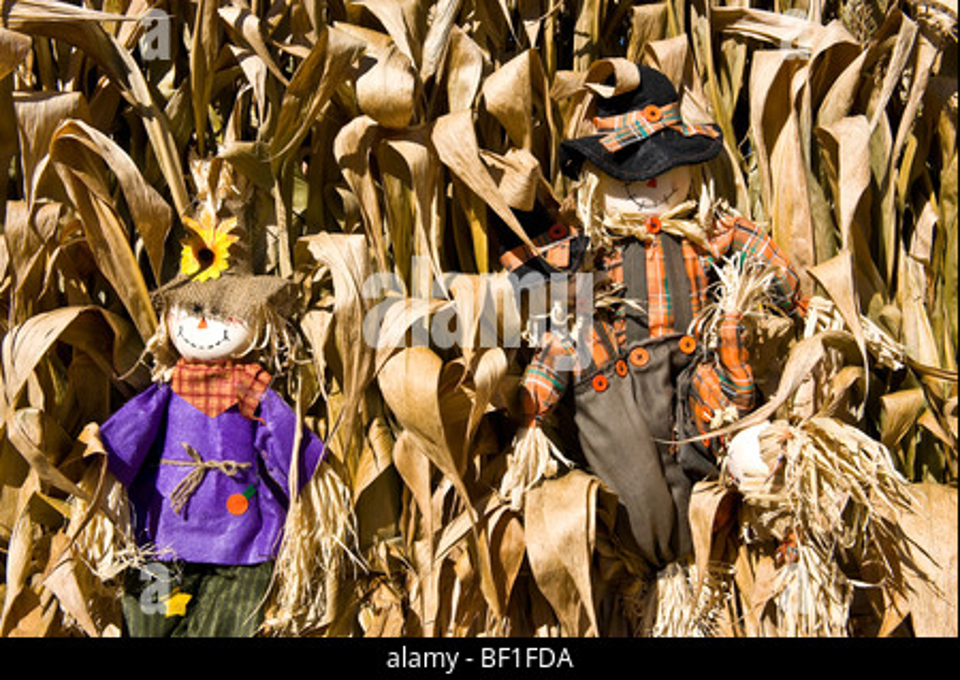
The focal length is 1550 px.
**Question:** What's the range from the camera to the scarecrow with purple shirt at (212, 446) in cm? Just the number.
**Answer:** 189

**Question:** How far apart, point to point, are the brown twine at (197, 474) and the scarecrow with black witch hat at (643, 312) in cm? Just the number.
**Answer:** 58

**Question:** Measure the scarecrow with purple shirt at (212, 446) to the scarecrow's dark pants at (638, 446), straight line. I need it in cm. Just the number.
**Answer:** 52

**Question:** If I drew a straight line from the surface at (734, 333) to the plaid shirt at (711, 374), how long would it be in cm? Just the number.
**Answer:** 7

